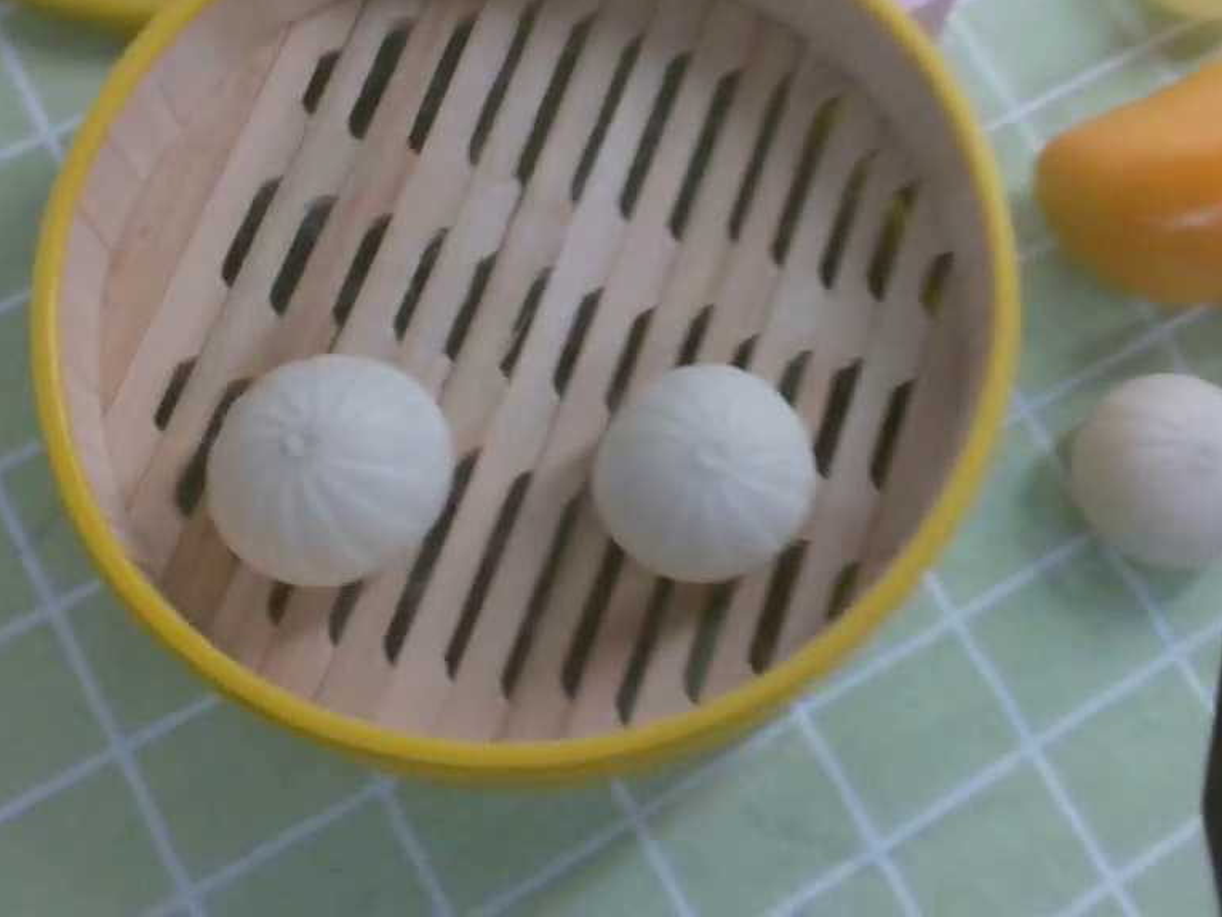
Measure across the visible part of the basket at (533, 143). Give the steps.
True size ≈ 21.7 cm
Edge pixels: (34, 320), (1018, 320)
Size in the image = 1018 - 34 = 984 px
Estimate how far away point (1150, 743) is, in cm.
37.9
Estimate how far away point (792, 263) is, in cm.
37.6
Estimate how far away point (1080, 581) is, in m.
0.390
